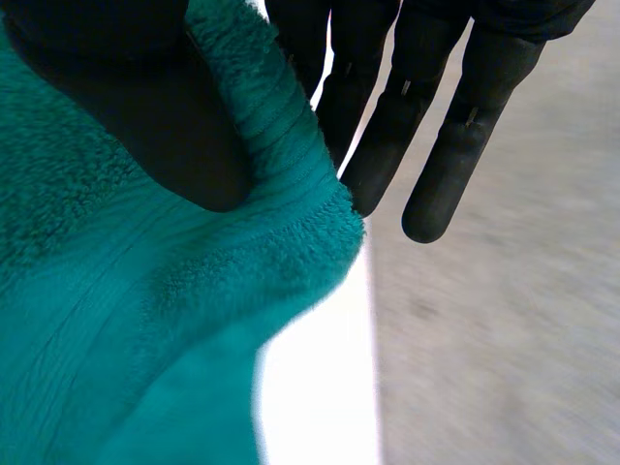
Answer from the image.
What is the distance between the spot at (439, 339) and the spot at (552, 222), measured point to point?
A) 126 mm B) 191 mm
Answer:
B) 191 mm
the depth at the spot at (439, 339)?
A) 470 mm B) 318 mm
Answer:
A) 470 mm
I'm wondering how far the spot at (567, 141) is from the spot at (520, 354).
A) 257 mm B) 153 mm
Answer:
A) 257 mm
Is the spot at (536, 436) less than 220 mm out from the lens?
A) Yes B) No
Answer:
B) No
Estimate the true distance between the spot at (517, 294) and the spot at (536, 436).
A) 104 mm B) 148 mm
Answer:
B) 148 mm
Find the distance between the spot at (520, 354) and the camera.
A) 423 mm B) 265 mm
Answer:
A) 423 mm
